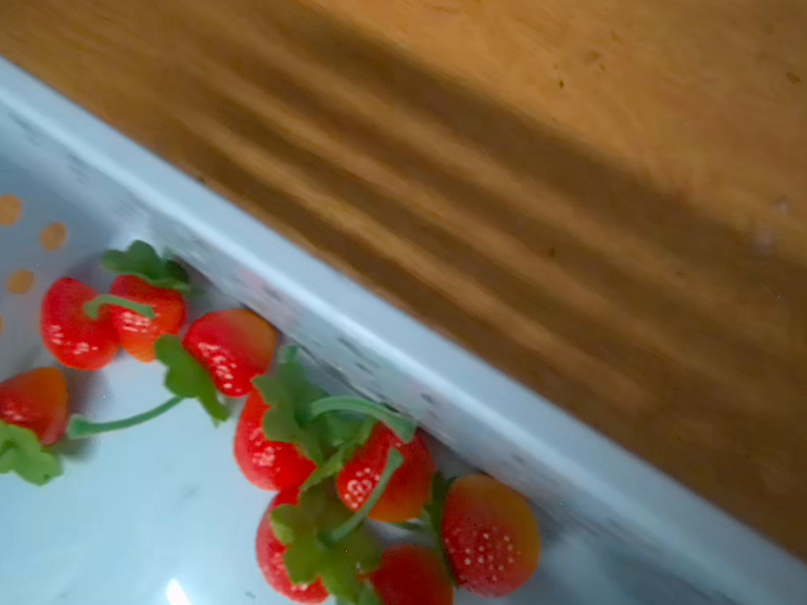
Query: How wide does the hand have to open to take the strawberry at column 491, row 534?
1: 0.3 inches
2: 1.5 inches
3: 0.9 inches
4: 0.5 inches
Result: 3
